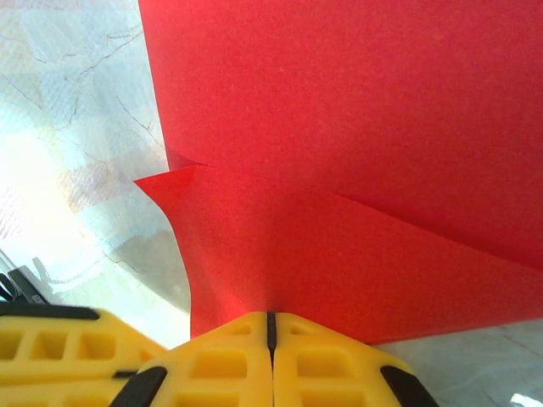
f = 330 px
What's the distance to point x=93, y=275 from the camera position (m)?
0.197 m

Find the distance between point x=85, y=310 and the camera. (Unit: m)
0.107 m

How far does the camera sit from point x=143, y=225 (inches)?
5.0 in

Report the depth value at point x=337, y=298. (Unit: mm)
75 mm

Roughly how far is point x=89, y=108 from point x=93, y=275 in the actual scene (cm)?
11.7 cm

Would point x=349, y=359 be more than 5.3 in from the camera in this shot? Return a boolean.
false

